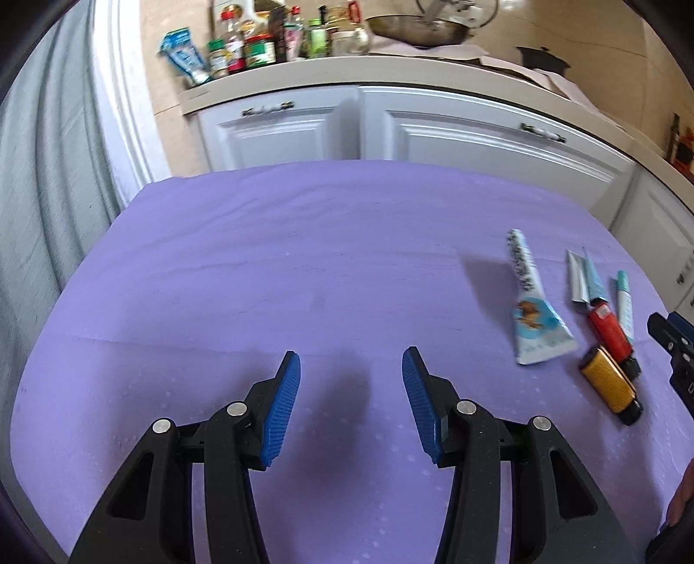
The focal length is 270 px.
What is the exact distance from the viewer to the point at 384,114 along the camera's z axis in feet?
1.405

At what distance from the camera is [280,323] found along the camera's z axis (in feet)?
0.555

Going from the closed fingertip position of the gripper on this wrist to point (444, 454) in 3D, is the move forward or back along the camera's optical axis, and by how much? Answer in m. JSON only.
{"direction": "back", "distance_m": 0.068}

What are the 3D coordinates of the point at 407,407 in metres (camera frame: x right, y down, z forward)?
(0.030, 0.061, 0.130)

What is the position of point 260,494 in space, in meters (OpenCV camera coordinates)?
(-0.044, 0.101, 0.098)

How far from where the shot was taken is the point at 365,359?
0.151 m

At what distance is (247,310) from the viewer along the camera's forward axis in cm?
17.7

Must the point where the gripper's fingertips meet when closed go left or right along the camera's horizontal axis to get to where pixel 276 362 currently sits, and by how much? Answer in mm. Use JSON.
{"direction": "left", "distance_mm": 43}

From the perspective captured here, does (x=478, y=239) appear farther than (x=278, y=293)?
Yes

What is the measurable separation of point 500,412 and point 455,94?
1.737ft

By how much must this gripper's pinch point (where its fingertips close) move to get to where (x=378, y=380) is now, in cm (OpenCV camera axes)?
(1.6, 1.5, 1.1)

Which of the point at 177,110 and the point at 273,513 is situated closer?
the point at 273,513

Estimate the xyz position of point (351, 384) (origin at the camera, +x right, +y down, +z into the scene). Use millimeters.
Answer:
(1, 51, 140)

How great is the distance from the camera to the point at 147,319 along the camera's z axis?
0.172 m

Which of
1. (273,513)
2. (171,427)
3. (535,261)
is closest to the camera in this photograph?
(171,427)

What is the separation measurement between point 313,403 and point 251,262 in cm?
13.0

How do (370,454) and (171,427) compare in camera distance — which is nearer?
(171,427)

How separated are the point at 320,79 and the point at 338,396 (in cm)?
55.6

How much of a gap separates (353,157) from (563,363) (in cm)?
54.8

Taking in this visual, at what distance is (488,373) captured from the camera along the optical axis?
0.138 m

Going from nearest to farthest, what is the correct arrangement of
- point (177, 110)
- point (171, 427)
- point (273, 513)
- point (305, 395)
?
point (171, 427)
point (273, 513)
point (305, 395)
point (177, 110)

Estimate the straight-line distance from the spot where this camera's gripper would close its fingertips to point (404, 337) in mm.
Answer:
45

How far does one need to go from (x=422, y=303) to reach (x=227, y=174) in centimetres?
33.4

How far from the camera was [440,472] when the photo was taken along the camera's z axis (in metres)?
0.104

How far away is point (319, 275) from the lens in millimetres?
198

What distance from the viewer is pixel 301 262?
20.9cm

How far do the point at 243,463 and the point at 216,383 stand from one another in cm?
9.4
